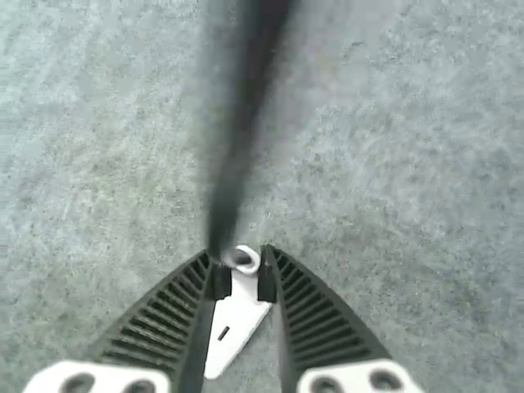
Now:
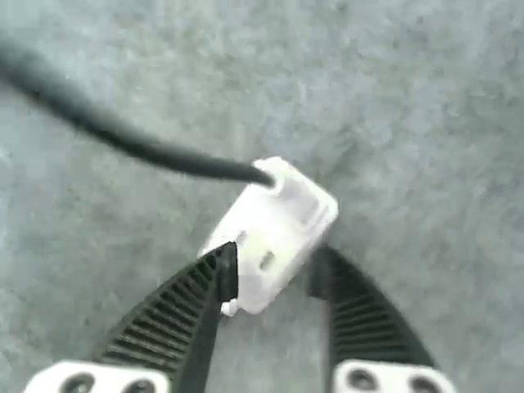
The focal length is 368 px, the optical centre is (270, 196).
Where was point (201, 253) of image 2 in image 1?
hidden
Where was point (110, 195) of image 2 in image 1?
[74, 297]
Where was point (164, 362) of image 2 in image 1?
on the gripper
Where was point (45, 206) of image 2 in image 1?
[17, 309]
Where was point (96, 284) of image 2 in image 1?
hidden
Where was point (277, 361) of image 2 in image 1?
out of view
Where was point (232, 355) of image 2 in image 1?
out of view
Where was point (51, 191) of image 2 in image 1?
[24, 296]
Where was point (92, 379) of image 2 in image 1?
on the gripper
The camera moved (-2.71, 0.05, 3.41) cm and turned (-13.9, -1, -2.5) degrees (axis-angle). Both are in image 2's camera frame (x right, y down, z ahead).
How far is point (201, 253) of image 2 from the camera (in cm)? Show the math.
In image 1: hidden, so can't triangulate
Depth by eye ≈ 15.1 cm
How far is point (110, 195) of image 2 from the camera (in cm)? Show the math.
In image 1: (74, 297)
Lens distortion: small
Without the rotation = (74, 297) rotated by (13.9, 1, 2.5) degrees = (86, 197)
Shift in x = 86 - 110 = -24 px
Pixels from centre = 86 - 270 = -184 px
Depth = (focal length * move right - pixels from centre * move ahead) / shift = (368 * (-2.71) - (-184) * 3.41) / (-24) = (-997.28 - (-627.44)) / (-24) = -369.84 / (-24) = 15.4 cm
